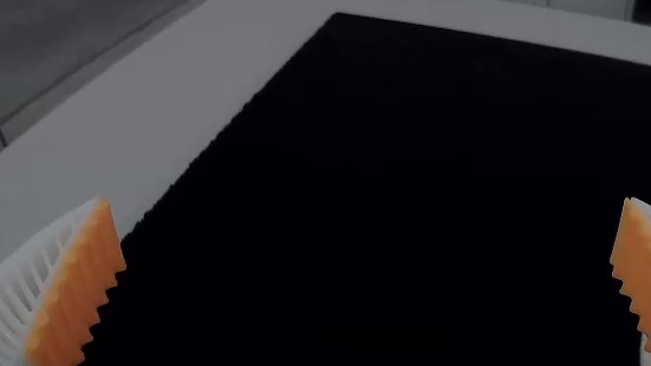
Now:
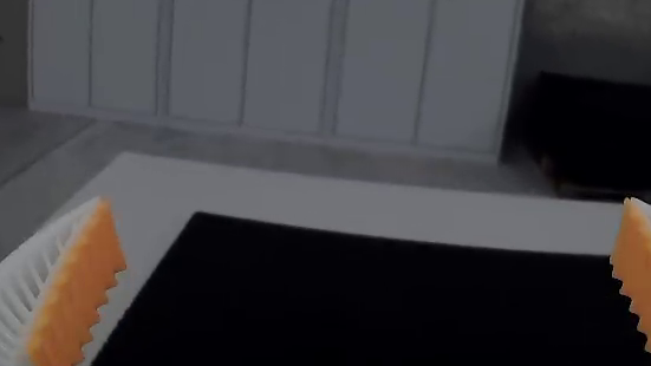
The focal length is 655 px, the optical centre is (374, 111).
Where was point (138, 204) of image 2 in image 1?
[272, 7]
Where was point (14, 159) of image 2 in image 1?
[133, 17]
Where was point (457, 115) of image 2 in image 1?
out of view
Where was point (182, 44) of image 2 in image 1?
out of view
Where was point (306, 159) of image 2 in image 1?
hidden
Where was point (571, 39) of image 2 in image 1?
out of view
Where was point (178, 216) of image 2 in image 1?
[315, 17]
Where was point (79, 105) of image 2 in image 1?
out of view
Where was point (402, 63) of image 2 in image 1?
out of view
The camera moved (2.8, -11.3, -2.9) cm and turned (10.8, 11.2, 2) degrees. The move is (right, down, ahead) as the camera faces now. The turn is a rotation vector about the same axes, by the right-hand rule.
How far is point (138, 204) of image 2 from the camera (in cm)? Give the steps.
Same point in image 1: (272, 7)
Lens distortion: too large to triangulate
Estimated depth ~ 93.3 cm
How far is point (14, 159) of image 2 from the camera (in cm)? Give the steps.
Same point in image 1: (133, 17)
Lens distortion: too large to triangulate
Estimated depth ~ 282.1 cm
